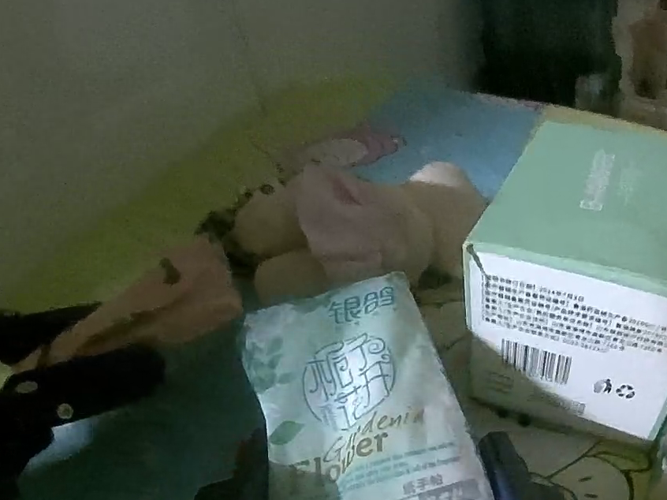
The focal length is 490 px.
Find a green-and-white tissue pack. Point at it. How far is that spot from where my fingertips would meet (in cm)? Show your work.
Where the fingertips would meet: pixel (390, 449), depth: about 12.9 cm
Green-and-white tissue pack: pixel (379, 486), depth: about 9.8 cm
Forward = object depth - fingertip depth = 9.8 - 12.9 = -3.1 cm
Right of the fingertips: about -0.2 cm
Down from the fingertips: about -0.1 cm
Total distance = sqrt(forward^2 + right^2 + down^2) = sqrt((-3.1)^2 + (-0.2)^2 + (-0.1)^2) = 3.1 cm
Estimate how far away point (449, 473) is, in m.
0.098
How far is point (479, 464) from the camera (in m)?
0.102
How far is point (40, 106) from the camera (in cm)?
23.6
